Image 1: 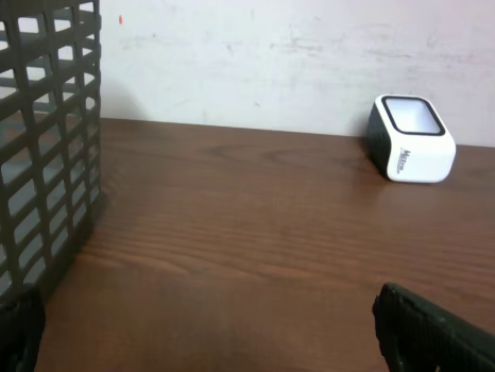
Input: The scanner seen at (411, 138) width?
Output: ~118 mm
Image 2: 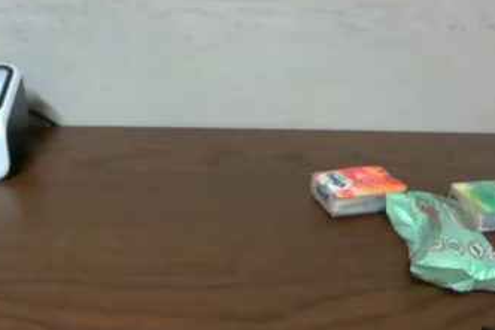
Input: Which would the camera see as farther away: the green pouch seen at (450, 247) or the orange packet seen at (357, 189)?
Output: the orange packet
